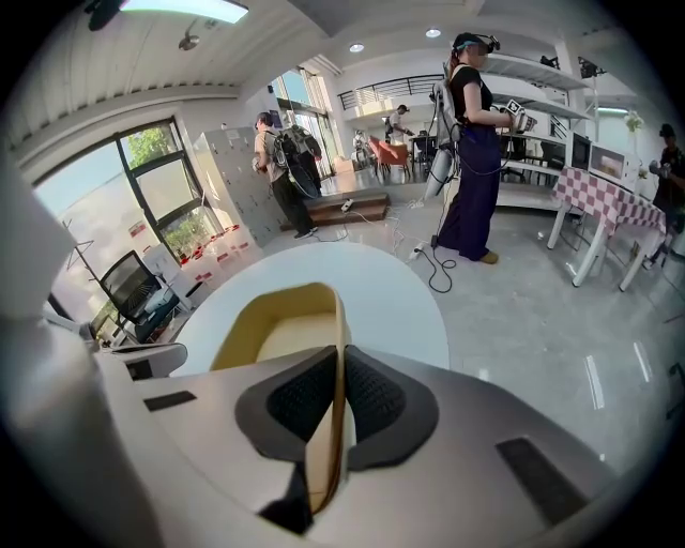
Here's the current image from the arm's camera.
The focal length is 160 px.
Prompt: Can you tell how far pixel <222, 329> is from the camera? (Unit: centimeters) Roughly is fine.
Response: 26 centimeters

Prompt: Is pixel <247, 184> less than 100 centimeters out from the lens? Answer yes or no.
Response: No

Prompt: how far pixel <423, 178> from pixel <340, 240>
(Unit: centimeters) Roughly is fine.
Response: 198 centimeters

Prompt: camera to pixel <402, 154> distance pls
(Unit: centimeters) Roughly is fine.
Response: 253 centimeters

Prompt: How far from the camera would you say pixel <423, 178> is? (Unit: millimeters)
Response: 2434 millimeters

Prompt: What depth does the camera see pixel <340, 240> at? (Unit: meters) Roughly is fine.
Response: 1.88 meters

